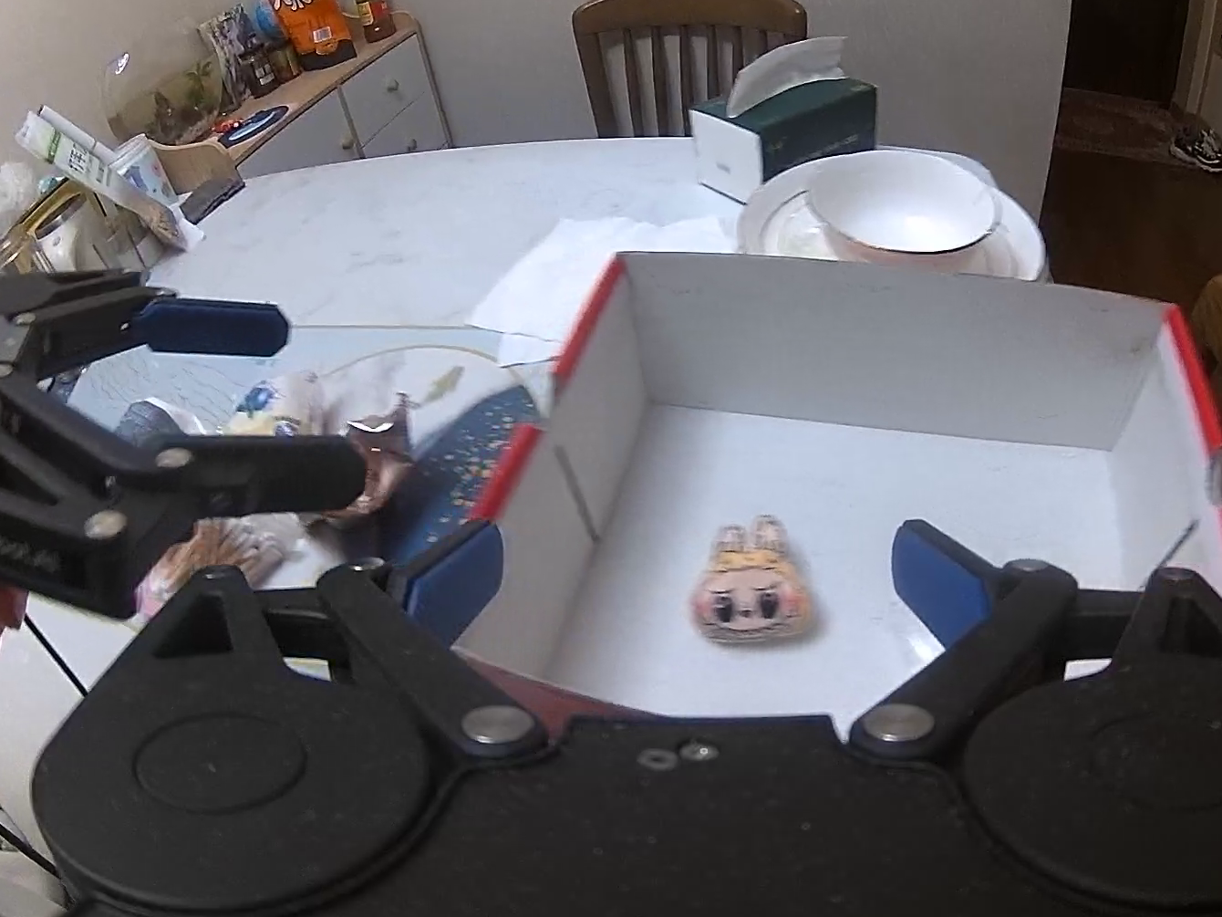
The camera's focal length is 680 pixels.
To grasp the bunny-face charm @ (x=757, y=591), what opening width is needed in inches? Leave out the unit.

2.0

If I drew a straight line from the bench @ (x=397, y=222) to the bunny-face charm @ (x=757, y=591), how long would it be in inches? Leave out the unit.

20.4

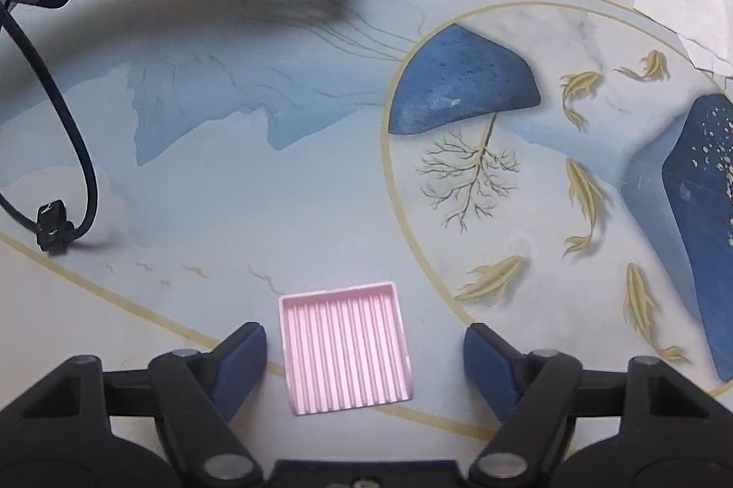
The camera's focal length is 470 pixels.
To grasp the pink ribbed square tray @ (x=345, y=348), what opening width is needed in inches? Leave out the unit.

1.8

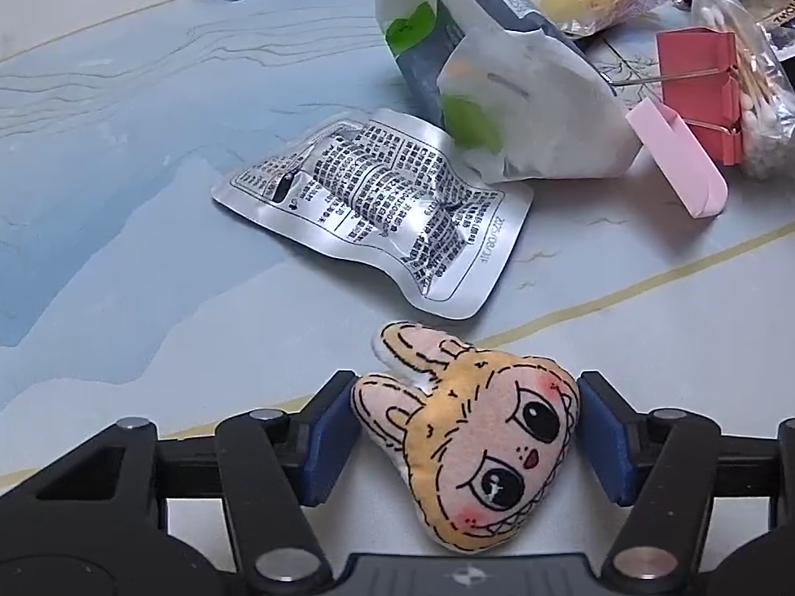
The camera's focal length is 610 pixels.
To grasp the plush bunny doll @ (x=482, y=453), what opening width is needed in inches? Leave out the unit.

1.9

